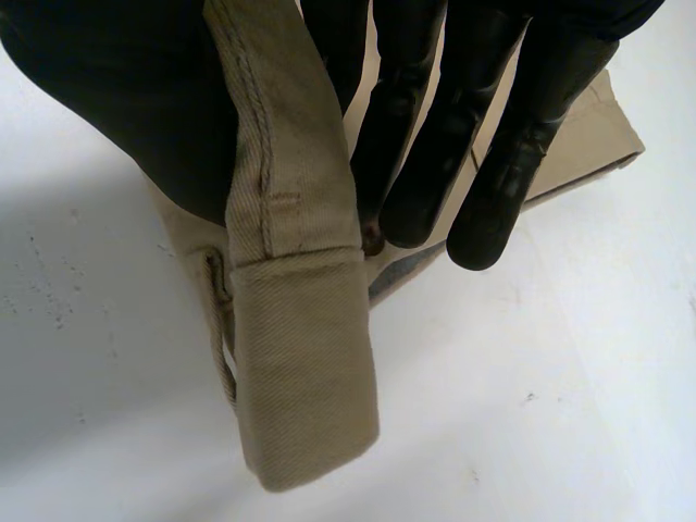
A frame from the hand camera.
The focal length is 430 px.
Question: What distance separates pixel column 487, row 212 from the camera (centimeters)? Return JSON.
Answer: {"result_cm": 11.5}

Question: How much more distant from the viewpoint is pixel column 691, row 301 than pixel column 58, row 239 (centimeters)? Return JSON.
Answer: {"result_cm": 19.2}

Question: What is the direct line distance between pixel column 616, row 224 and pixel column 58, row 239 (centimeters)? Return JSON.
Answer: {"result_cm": 33.6}

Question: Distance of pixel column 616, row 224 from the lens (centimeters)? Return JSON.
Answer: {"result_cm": 30.7}

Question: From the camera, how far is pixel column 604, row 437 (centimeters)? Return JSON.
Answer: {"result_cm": 24.9}

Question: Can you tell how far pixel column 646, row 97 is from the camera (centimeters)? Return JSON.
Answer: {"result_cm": 37.6}

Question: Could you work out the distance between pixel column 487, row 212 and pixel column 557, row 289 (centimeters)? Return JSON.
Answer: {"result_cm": 17.2}

